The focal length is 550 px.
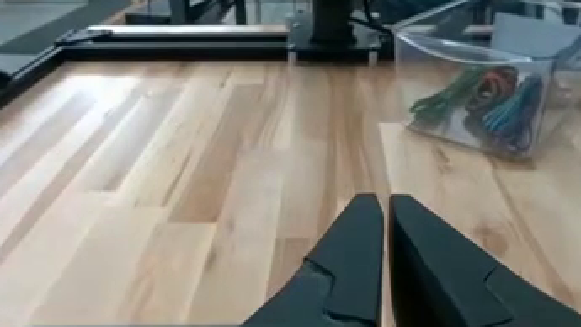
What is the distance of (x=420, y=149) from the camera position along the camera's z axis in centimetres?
50.2

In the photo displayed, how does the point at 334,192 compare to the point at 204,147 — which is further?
the point at 204,147

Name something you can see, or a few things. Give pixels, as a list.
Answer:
- cable bundles (479, 105)

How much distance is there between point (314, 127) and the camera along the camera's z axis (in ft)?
1.829

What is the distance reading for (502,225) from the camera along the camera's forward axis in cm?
39.2

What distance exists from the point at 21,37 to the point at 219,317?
3.818 m

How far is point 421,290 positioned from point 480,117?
17.20 inches

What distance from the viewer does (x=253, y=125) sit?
56.4 centimetres

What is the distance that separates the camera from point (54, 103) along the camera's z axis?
2.097 ft

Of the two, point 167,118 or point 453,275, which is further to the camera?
point 167,118

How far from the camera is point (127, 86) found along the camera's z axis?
0.677 meters

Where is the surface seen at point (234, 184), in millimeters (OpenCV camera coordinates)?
(-45, 17, 463)

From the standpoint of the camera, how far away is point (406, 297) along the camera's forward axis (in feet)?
0.281

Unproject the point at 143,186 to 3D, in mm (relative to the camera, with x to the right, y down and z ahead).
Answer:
(-119, 18, 466)

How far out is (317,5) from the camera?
71.6cm

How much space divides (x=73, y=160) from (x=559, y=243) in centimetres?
41.2

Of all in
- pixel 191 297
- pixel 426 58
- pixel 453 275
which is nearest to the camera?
pixel 453 275

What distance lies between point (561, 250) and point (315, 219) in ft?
0.573
